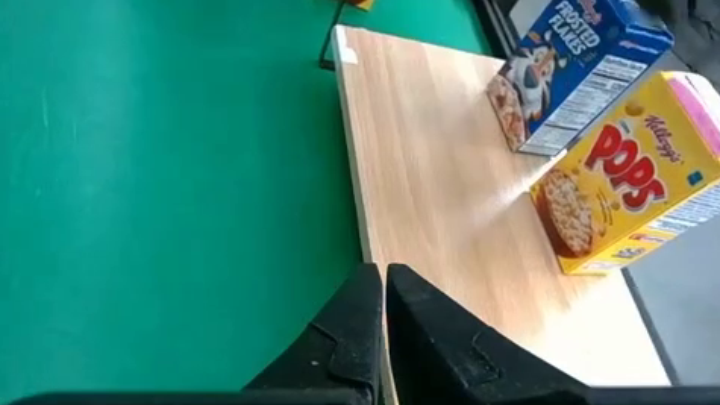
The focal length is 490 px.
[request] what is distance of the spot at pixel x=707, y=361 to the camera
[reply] approx. 154.0 cm
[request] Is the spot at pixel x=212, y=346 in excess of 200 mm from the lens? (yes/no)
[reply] yes
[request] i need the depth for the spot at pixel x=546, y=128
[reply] approx. 37.3 cm
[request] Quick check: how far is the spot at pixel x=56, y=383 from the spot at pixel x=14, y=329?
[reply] approx. 3.6 cm
